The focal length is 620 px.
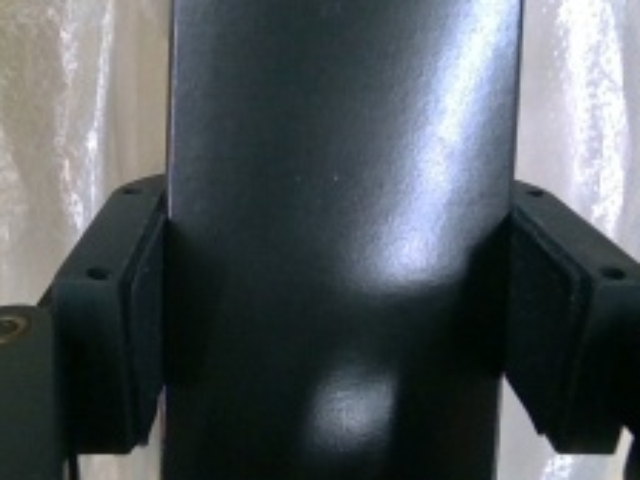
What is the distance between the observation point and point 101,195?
16.7 cm

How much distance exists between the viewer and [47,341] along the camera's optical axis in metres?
0.069

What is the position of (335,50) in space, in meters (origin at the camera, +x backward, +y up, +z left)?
(-0.091, 0.028, -0.002)

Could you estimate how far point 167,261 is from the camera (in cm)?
9.2

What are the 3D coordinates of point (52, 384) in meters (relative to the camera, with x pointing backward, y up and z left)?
(-0.063, -0.015, 0.028)

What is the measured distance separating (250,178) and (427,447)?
1.90 inches

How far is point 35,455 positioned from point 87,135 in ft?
0.416

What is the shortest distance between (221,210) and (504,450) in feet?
0.415

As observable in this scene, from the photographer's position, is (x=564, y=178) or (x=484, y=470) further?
(x=564, y=178)

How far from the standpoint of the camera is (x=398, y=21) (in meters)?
0.091

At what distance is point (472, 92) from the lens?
0.093m

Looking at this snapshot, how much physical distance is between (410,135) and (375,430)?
44 mm

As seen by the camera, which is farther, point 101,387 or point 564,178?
point 564,178

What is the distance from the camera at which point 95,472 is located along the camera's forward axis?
0.162m

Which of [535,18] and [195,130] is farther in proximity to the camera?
[535,18]

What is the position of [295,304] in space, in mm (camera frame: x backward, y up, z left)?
(-93, -10, 4)

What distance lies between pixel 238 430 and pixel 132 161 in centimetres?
9.7

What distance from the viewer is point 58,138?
165mm

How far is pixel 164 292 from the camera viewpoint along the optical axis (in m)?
0.092

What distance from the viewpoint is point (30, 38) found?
0.535 feet
